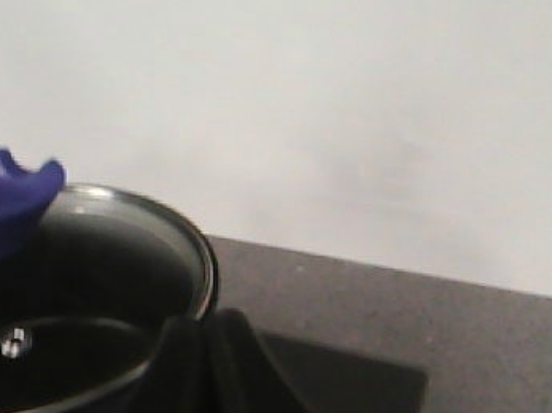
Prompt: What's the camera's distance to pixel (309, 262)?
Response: 58.3 cm

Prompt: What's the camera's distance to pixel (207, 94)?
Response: 55.9 cm

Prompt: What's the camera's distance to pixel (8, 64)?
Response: 60.0 cm

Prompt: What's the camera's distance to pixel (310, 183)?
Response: 57.1 cm

